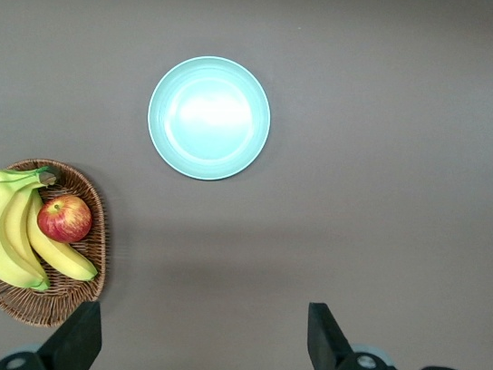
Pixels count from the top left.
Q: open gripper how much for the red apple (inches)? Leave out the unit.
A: 3.1
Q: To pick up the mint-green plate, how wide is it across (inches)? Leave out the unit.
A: 7.8
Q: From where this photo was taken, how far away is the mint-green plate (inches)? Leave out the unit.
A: 22.9
